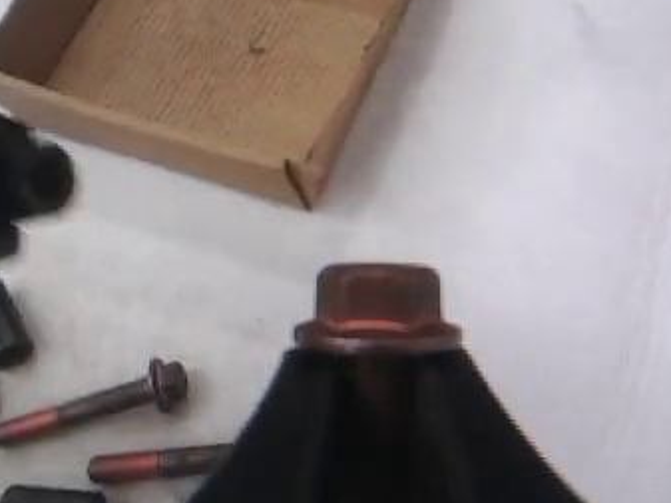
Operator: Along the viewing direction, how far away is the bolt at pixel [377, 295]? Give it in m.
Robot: 0.114 m
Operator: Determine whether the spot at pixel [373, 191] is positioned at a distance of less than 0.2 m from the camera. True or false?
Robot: false
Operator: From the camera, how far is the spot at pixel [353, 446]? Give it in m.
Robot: 0.111 m
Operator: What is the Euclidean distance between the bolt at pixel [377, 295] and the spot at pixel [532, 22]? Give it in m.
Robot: 0.341 m
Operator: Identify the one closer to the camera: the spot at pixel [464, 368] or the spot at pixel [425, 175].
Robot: the spot at pixel [464, 368]
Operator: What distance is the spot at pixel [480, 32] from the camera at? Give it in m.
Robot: 0.429 m
